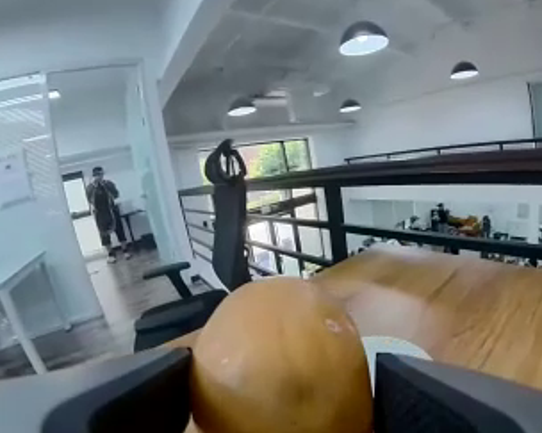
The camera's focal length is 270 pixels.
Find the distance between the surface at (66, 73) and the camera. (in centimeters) Looks like 215.3 centimeters.
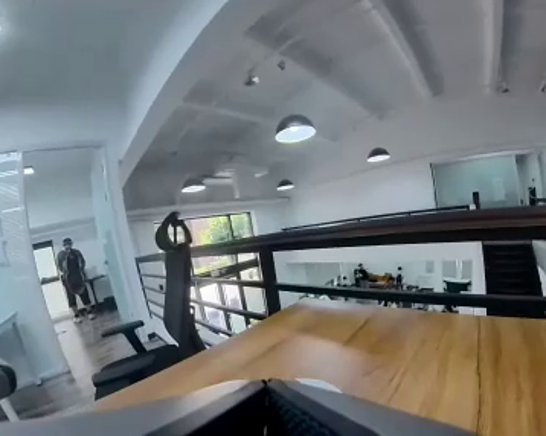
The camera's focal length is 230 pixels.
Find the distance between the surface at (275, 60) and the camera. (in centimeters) Looks like 323.6 centimeters.
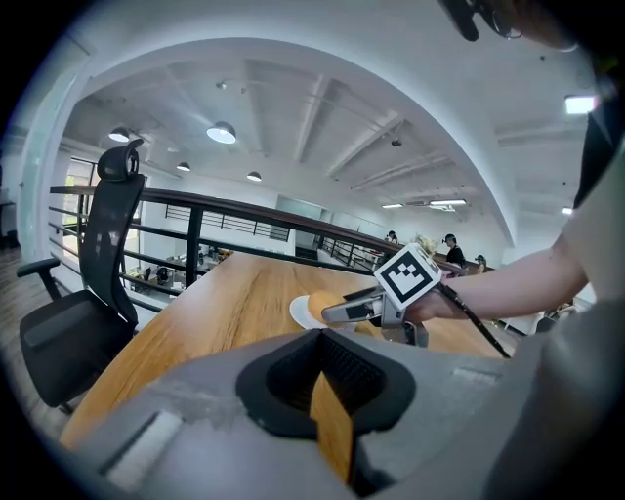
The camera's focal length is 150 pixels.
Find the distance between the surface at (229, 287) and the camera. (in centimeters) Looks like 33.6 centimeters.
